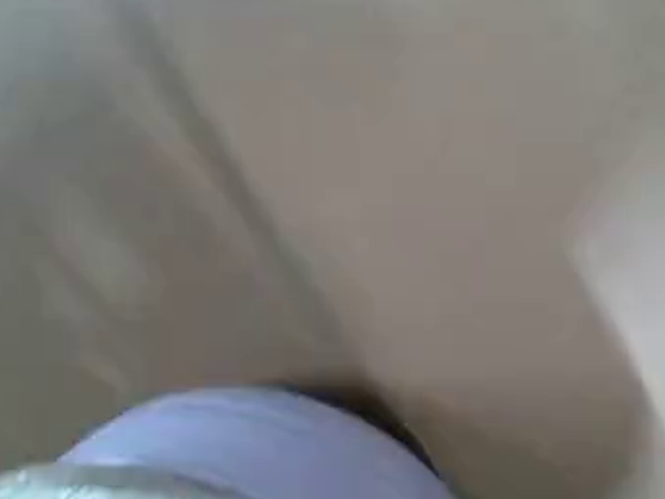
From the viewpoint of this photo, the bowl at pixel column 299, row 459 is 0.134 meters away.
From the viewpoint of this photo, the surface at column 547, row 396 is 0.168 meters away.
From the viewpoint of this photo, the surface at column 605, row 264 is 0.146 meters away.
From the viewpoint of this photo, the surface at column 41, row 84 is 0.173 meters away.
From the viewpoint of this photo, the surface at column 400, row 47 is 0.138 meters away.
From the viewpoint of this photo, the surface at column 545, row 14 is 0.126 meters away.
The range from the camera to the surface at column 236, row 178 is 0.167 meters.
